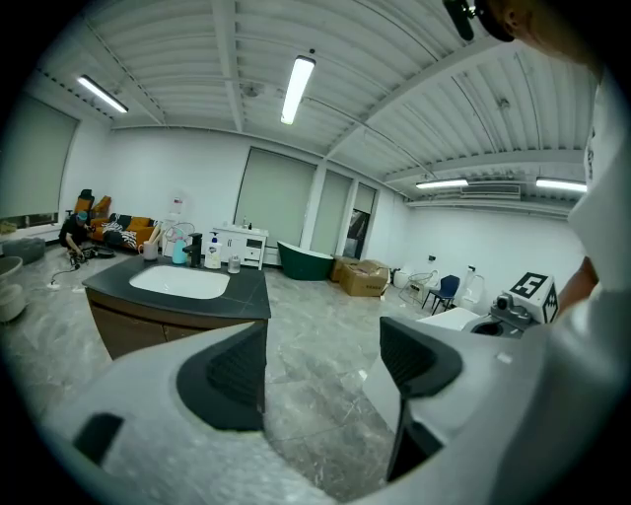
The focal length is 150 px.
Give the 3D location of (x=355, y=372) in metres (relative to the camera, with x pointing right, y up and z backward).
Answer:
(0.309, -1.047, -1.046)

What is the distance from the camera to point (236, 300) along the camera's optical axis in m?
0.512

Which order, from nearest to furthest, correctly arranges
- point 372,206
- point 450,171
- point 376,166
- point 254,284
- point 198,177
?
point 254,284
point 450,171
point 198,177
point 376,166
point 372,206

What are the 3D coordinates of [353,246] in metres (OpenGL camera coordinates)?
(1.002, 0.122, -4.299)

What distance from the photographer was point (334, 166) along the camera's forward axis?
3.355 metres

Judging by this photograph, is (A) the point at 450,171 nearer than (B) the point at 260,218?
Yes

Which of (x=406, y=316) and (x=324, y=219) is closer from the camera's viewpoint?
(x=406, y=316)

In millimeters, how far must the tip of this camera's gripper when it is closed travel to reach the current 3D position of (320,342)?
1528

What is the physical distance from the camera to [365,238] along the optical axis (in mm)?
4242

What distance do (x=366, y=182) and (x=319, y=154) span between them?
1482 mm

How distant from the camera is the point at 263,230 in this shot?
3129 millimetres

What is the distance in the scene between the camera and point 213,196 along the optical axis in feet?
8.490

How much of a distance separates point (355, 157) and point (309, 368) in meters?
3.824

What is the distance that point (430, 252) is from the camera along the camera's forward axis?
3.672 meters

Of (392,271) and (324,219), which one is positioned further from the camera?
(392,271)

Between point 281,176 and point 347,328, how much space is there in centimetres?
325.4

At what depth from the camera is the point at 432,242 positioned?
3.643 m

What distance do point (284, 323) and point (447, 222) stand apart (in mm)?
4496

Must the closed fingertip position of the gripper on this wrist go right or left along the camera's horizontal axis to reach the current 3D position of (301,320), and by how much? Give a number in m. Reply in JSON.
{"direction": "left", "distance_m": 0.224}

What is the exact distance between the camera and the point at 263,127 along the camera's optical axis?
7.911 feet

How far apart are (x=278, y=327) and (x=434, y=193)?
494.1cm

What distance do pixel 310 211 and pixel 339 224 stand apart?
897 mm

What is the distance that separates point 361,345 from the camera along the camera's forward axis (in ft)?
4.610

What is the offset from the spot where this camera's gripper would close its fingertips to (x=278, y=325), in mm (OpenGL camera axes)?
(-445, -761, -1357)

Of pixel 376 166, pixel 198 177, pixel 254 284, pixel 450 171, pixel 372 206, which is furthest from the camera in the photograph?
pixel 372 206

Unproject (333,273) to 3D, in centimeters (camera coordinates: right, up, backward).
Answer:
(31.7, -51.7, -323.2)

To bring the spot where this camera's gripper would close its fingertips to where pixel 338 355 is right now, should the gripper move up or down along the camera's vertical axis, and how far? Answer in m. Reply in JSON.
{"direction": "down", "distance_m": 0.938}
